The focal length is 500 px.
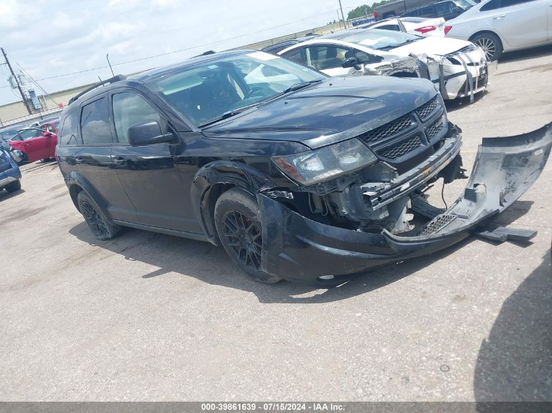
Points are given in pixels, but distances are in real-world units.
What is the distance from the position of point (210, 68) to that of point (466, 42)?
6.08 metres

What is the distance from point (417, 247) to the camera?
346 cm

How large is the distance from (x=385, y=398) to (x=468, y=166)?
12.2 feet

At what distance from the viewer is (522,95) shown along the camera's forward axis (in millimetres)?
8117

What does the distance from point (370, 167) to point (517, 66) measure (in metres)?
9.32

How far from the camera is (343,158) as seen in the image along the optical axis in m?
3.37

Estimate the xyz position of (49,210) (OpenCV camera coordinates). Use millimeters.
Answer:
(-4577, 79, 10102)

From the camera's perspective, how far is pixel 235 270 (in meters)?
4.66

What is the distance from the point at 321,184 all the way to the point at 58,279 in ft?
13.1

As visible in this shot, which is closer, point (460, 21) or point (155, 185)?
point (155, 185)

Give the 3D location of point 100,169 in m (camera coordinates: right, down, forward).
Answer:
(-2.01, -0.43, 5.73)

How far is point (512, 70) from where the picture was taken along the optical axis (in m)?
10.6

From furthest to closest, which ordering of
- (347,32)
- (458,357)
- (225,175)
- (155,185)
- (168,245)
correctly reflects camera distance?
(347,32), (168,245), (155,185), (225,175), (458,357)

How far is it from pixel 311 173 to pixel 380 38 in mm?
7542

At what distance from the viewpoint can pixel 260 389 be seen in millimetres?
2986

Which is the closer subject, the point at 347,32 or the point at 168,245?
the point at 168,245

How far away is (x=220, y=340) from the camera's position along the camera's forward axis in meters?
3.63

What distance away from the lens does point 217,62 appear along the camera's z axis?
5.09 meters

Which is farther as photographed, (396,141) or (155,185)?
(155,185)

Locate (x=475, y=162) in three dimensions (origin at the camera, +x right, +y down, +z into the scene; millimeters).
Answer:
(1687, -375, 4211)

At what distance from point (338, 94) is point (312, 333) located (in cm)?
194

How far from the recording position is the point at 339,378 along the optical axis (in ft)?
9.43

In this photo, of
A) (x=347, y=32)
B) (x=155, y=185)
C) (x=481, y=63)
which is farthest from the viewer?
(x=347, y=32)
